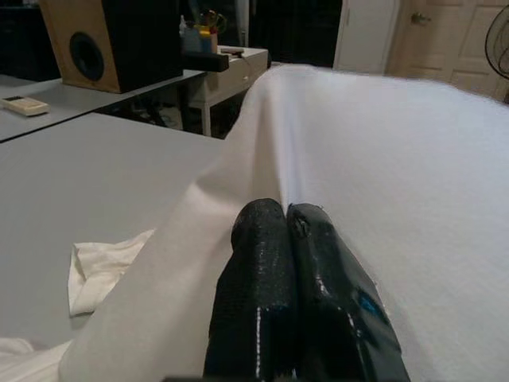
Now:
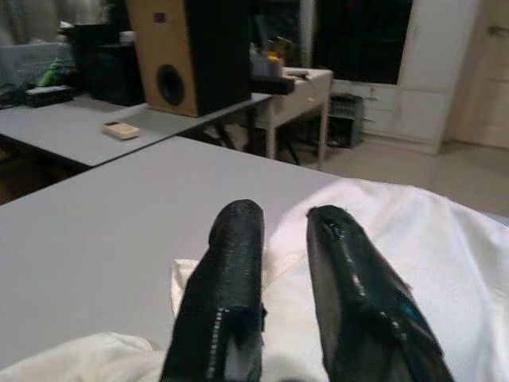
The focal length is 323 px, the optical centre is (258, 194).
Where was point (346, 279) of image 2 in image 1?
on the gripper
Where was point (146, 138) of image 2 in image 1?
[57, 114]
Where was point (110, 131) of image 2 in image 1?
[12, 107]
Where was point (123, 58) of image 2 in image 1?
[28, 24]
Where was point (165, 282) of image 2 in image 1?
[62, 270]
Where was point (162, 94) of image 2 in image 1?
[78, 67]
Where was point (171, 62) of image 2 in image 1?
[85, 29]
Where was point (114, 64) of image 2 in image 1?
[16, 29]
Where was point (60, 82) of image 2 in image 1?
out of view
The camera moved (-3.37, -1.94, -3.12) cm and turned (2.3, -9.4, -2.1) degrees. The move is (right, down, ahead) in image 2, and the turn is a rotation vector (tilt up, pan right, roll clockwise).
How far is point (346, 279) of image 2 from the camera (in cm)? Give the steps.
Same point in image 1: it moves with the camera, so can't triangulate
Estimated depth ≈ 6.4 cm
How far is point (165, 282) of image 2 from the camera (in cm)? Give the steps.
Same point in image 1: (62, 270)
Lens distortion: small
With the camera's turn undone = (62, 270) rotated by (-2.3, 9.4, 2.1) degrees = (124, 271)
Parallax in x = 124 − 165 = -41 px
Pixels from centre = 124 − 258 = -134 px
Depth = (focal length × move right − pixels from centre × move ahead) ÷ parallax = (323 × (-3.37) − (-134) × (-3.12)) ÷ (-41) = (-1088.51 − 418.08) ÷ (-41) = -1506.59 ÷ (-41) = 36.7 cm
